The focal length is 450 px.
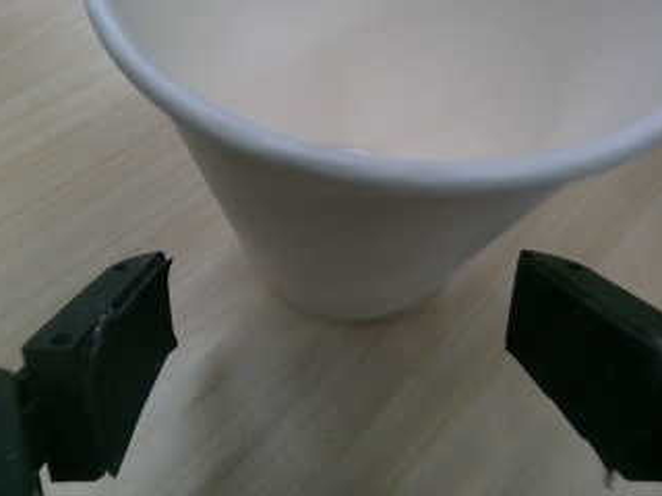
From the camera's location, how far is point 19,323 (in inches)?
4.85

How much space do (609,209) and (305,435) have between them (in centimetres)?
12.3

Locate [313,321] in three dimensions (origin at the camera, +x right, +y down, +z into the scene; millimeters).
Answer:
(-5, 21, 131)

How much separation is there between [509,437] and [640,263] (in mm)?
72

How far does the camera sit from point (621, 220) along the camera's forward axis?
0.154 metres

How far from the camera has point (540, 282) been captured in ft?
0.284

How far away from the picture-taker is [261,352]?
12.6 centimetres

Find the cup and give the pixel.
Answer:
(354,226)

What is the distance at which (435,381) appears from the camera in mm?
126

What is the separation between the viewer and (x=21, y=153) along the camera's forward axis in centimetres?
14.8

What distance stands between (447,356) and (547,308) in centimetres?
4.9

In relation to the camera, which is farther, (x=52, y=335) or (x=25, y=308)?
(x=25, y=308)

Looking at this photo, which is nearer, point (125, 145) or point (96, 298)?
point (96, 298)

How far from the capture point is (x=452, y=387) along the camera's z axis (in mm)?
126

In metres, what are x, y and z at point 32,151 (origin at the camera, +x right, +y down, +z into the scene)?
(-0.105, -0.034, 0.149)

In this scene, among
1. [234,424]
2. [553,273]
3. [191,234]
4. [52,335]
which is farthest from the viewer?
[191,234]

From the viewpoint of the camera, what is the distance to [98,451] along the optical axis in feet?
0.208

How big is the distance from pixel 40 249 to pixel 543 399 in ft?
0.508
